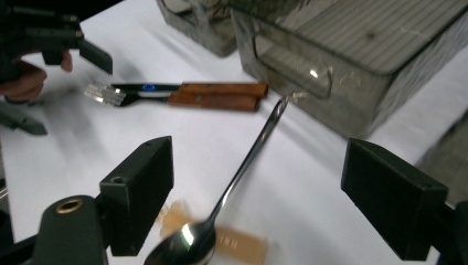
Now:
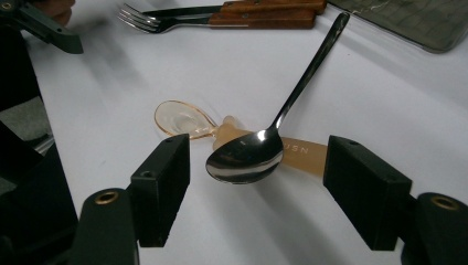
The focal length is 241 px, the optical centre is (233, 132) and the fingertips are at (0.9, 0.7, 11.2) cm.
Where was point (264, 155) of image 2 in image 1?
[190, 258]
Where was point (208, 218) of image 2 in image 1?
out of view
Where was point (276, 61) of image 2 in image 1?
[223, 143]
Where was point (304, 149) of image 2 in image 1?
[233, 244]
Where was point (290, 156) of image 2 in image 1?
[223, 249]
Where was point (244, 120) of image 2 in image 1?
[191, 203]
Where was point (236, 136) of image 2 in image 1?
[178, 227]
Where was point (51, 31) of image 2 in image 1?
[16, 122]
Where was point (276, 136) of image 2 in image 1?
[209, 232]
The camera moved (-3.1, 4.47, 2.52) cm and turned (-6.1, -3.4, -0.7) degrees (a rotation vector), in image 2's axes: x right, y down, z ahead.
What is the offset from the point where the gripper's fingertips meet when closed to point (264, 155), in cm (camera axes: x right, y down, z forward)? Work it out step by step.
Match in image 1: (190, 258)
Lens distortion: small
With the camera's turn undone = (190, 258) rotated by (6.1, 3.4, 0.7) degrees = (205, 226)
Disparity in y = 226 − 155 = 71 px
Pixels from centre = 226 − 132 = 94 px
Depth = (focal length × move down − pixels from centre × move ahead) / disparity = (241 × 4.47 − 94 × 2.52) / 71 = (1077.27 − 236.88) / 71 = 840.39 / 71 = 11.8 cm
Right of the camera = (x − centre x) × depth / focal length = (264 − 233) × 11.8 / 241 = 1.5 cm
Down from the camera = (y − centre y) × depth / focal length = (155 − 132) × 11.8 / 241 = 1.1 cm
Offset = (right, down, depth) − fingertips = (1.5, 1.1, 11.8) − (0.9, 0.7, 11.2) = (0.6, 0.4, 0.6) cm
If I closed now, would that point be between the fingertips? yes
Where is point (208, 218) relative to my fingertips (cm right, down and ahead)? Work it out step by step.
Match in image 1: out of view, so can't triangulate
Estimated depth ≈ 14.7 cm
Right of the camera = (x − centre x) × depth / focal length = (208 − 233) × 14.7 / 241 = -1.5 cm
Down from the camera = (y − centre y) × depth / focal length = (218 − 132) × 14.7 / 241 = 5.2 cm
Offset = (right, down, depth) − fingertips = (-1.5, 5.2, 14.7) − (0.9, 0.7, 11.2) = (-2.4, 4.5, 3.5) cm
If I closed now, would that point be between the fingertips? no
